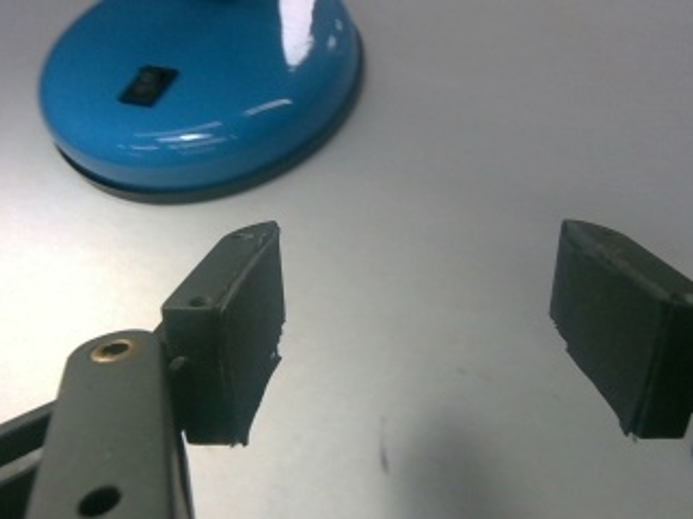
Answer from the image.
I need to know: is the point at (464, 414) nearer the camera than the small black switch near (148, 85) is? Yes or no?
yes
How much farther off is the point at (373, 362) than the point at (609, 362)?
6.6 cm
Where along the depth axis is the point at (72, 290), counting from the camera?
17.4 cm
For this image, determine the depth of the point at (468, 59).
21.1 cm
